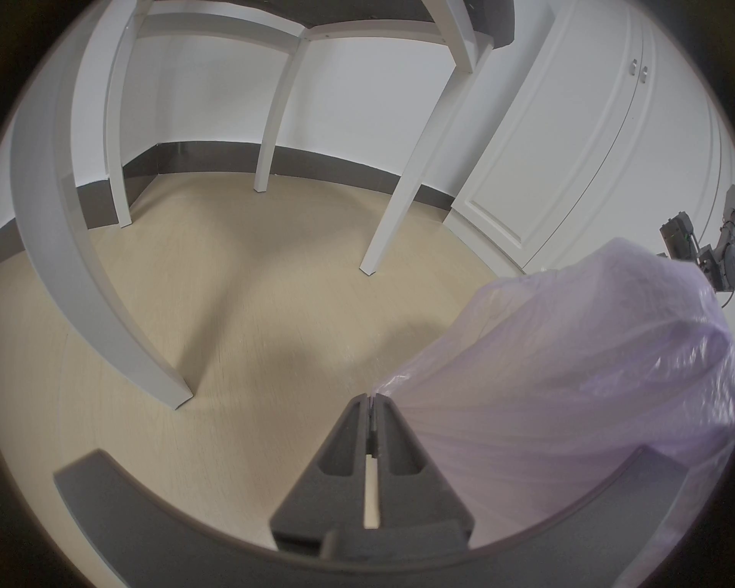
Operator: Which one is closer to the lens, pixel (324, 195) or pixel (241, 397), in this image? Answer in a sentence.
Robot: The nearer one is pixel (241, 397).
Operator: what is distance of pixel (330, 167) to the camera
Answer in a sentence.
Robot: I'd say 62.6 centimeters.
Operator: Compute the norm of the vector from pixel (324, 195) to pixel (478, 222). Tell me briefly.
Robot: Roughly 58.2 centimeters.
